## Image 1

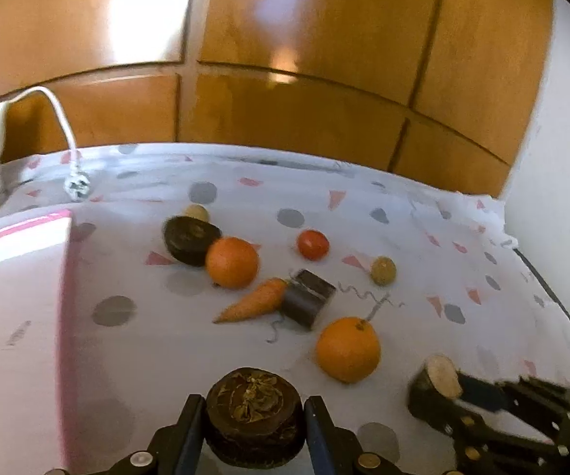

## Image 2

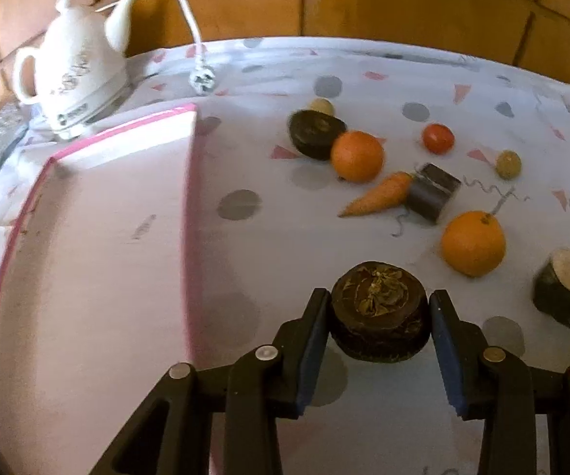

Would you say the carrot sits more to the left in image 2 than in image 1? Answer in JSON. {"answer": "no"}
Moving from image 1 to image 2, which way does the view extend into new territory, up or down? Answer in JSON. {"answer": "down"}
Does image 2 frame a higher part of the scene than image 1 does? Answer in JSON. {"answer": "no"}
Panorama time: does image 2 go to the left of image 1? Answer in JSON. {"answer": "yes"}
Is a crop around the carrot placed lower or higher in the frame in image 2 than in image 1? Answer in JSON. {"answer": "higher"}
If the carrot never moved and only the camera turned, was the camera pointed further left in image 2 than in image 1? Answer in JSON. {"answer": "yes"}
